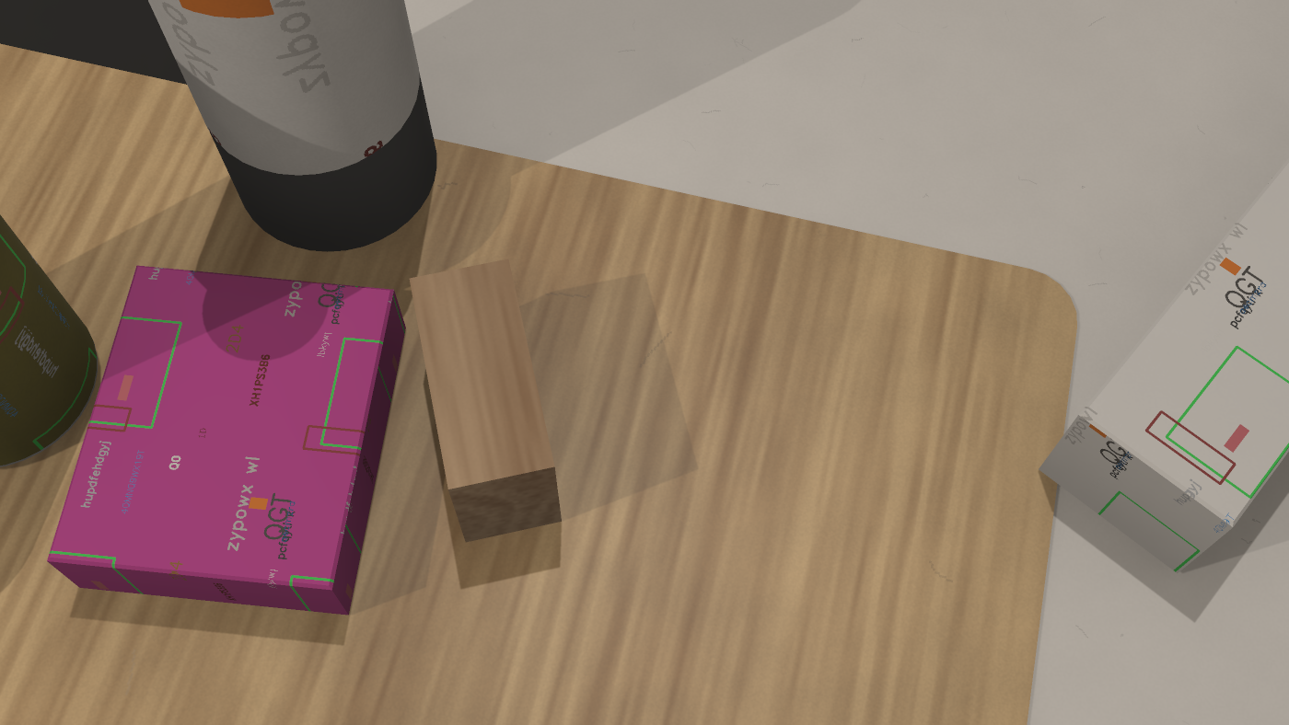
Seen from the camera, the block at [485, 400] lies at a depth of 0.337 m.
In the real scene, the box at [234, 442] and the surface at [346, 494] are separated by 0.033 m, point to point.
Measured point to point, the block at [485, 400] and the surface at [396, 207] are 0.086 m apart.
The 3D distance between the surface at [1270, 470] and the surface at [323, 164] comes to 0.251 m.
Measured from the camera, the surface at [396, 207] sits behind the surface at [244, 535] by 0.058 m.
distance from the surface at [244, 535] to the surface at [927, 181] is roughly 0.222 m
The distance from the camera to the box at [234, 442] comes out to 0.348 m.
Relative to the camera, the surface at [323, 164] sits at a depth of 0.361 m.
